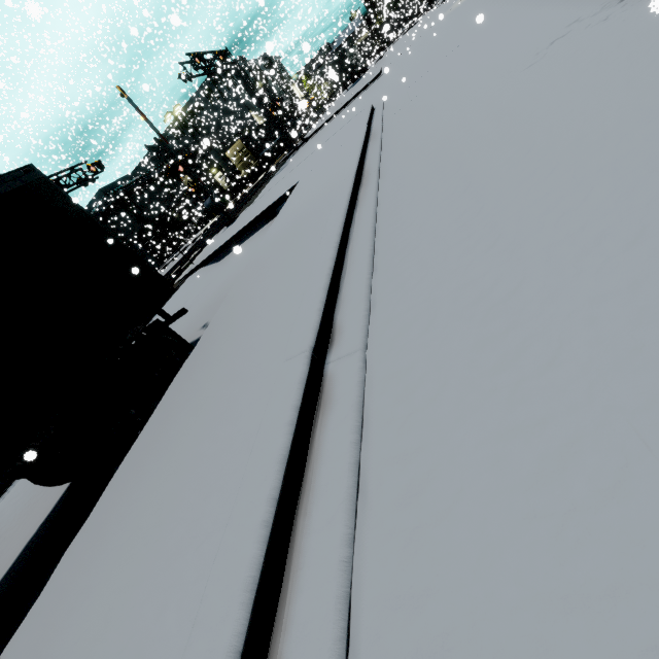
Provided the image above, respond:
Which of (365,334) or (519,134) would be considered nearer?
(365,334)

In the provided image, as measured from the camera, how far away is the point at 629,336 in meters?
1.54

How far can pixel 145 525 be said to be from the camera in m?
2.62

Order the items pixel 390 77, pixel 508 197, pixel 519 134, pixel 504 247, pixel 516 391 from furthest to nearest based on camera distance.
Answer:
pixel 390 77, pixel 519 134, pixel 508 197, pixel 504 247, pixel 516 391

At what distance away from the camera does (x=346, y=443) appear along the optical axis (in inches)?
82.7

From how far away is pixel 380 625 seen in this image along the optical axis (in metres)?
1.41

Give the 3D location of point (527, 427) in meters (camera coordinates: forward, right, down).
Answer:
(1.56, 0.94, 0.46)

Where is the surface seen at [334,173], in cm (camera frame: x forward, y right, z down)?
(805, 11, -381)

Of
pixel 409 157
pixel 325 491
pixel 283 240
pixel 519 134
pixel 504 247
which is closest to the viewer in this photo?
pixel 325 491

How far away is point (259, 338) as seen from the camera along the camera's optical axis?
12.3ft

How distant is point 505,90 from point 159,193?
53426 mm

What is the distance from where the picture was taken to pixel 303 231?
601 centimetres

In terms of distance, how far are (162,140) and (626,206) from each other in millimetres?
19329

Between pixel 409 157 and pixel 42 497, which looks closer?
pixel 409 157

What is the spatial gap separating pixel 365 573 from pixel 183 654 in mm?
935

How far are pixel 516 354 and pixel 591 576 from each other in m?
1.03

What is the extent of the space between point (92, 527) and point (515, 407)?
12.9 feet

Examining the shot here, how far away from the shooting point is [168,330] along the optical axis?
6.25 metres

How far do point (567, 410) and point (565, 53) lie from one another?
18.0 feet

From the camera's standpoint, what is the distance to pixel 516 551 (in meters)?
1.28

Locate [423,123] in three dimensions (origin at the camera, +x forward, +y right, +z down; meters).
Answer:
(6.88, 1.97, -4.31)

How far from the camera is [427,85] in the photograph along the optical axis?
9.59 m
